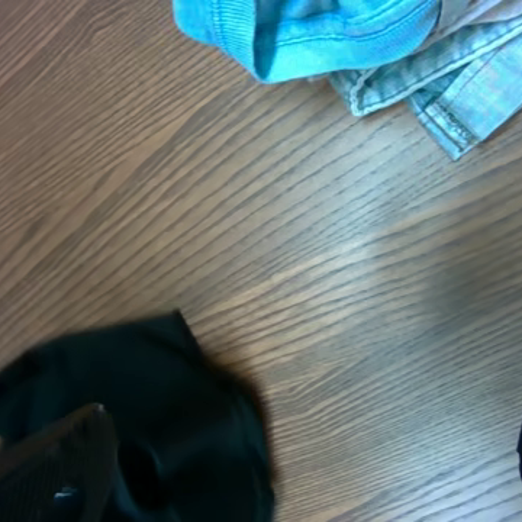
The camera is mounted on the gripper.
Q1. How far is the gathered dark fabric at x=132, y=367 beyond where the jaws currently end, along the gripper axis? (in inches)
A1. 7.9 in

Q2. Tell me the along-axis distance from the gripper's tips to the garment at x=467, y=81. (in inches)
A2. 7.2 in

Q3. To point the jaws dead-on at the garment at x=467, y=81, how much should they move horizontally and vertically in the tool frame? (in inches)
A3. right by 3.0 in, up by 2.1 in

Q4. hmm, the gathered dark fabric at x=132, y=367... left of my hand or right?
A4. left

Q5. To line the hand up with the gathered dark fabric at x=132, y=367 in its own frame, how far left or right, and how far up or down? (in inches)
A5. left by 5.3 in, down by 5.5 in

